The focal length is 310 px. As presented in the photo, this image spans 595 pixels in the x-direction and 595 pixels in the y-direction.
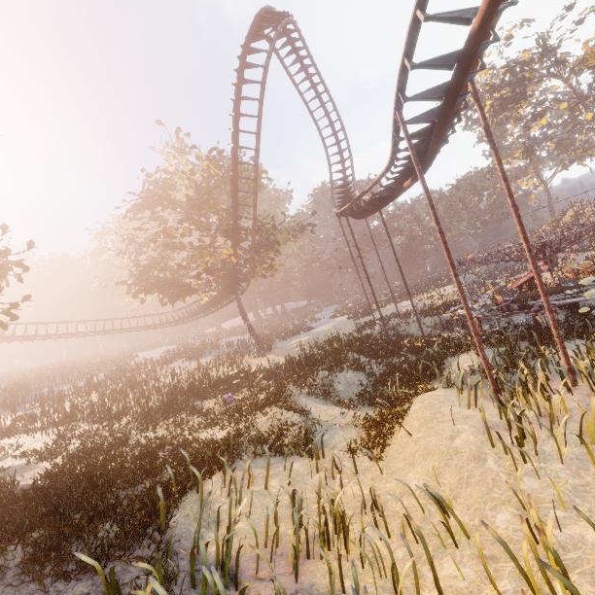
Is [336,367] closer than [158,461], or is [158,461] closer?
[158,461]

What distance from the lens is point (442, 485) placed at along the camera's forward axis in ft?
22.1

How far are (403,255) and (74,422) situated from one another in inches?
2304

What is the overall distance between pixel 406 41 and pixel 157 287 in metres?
22.6

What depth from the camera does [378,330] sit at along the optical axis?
2561cm

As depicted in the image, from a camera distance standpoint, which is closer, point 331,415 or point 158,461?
point 158,461

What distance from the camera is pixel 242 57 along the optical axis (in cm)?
1823

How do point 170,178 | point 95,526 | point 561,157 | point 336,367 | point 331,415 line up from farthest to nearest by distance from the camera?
point 561,157, point 170,178, point 336,367, point 331,415, point 95,526

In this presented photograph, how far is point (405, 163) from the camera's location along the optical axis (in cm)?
1278

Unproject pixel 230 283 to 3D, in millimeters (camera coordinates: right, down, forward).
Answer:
(-5823, -1176, 27404)

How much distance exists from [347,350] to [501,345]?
823cm

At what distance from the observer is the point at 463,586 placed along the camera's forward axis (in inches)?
179

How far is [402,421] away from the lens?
10.7 m

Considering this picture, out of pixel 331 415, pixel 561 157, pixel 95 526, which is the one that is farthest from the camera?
pixel 561 157

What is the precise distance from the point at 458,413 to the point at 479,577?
17.2ft

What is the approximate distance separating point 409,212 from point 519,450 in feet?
255

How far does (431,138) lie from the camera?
35.8 ft

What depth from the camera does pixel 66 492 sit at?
926 centimetres

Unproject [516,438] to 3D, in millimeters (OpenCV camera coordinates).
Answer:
(4395, 2846, 6127)

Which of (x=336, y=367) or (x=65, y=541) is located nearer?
(x=65, y=541)

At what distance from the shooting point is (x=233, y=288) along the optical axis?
93.3ft

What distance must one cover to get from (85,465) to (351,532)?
9165 mm

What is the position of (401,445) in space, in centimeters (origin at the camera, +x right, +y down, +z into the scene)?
(320, 459, 946)
